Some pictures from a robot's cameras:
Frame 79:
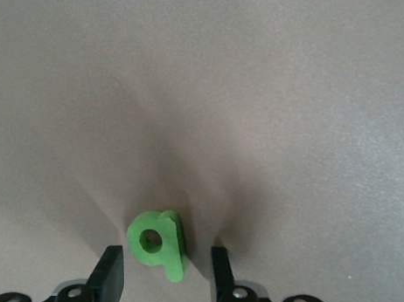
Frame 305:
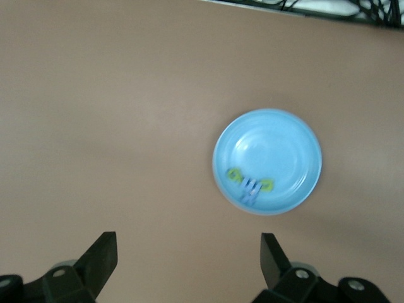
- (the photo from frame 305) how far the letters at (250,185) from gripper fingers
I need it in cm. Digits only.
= 34.6
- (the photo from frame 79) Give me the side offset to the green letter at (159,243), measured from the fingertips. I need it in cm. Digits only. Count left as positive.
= +0.2
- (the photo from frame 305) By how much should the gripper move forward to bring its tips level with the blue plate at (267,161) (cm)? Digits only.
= 32.7
